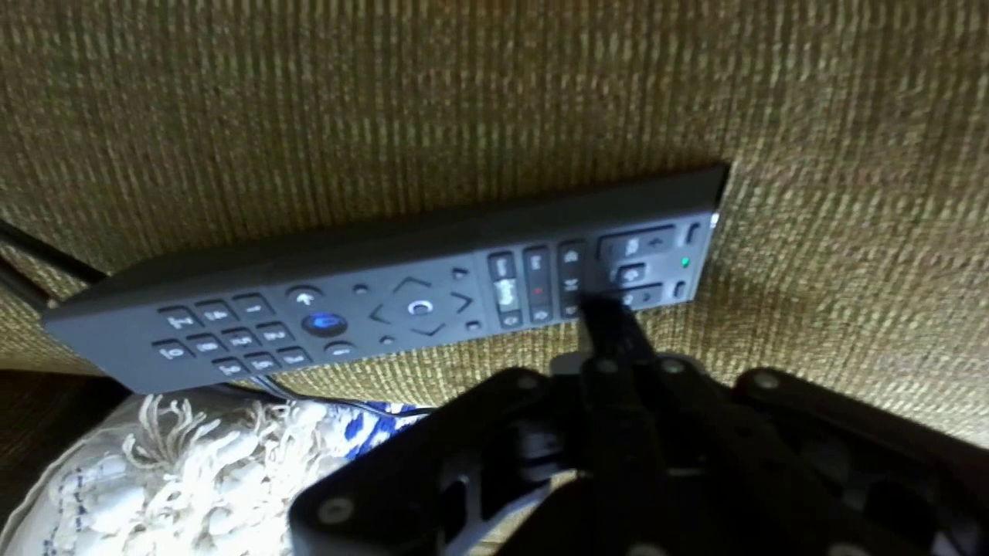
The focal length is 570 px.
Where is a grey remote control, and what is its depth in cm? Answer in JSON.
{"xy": [395, 298], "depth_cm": 14.9}
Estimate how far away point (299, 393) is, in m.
0.234
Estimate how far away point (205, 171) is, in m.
0.151
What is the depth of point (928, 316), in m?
0.164
